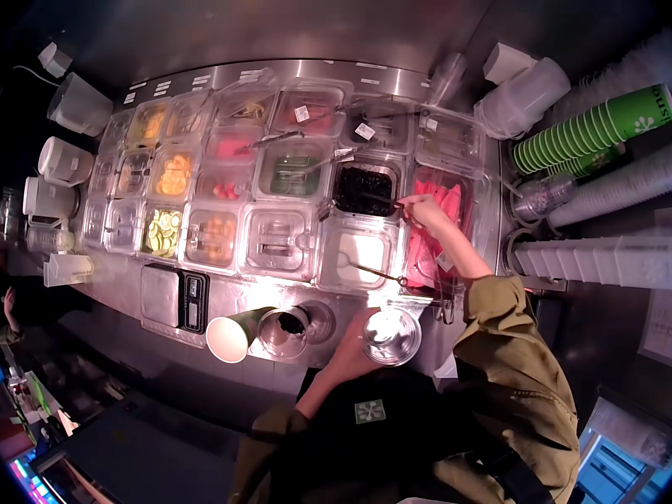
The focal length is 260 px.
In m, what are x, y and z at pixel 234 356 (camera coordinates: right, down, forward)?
(-0.187, 0.191, 0.421)

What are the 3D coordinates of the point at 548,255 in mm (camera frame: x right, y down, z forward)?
(453, 7, 417)

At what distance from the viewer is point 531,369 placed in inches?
9.23

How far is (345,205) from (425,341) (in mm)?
401

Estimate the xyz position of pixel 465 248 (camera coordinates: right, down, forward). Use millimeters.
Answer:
(212, -6, 389)

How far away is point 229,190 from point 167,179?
0.674 feet

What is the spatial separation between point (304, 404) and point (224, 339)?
182 mm

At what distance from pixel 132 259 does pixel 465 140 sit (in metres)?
0.943

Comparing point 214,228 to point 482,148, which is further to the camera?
point 214,228

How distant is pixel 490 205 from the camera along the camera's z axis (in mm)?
548

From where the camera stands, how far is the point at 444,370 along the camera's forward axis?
0.553 m

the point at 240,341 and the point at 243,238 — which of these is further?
the point at 243,238

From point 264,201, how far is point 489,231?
52.8 cm

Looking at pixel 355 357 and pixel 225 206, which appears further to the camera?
pixel 225 206

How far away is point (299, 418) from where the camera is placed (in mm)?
362

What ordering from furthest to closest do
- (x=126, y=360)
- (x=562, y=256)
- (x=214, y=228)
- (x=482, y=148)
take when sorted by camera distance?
(x=126, y=360) → (x=214, y=228) → (x=482, y=148) → (x=562, y=256)

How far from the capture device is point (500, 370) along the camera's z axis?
25.9 centimetres

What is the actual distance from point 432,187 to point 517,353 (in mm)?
407

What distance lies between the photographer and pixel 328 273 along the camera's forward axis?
61.4 centimetres

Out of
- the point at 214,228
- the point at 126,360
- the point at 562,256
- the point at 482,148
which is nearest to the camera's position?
the point at 562,256

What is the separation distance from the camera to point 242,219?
1.803 ft

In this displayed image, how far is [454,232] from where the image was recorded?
403 mm

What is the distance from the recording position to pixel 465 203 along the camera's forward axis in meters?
0.569
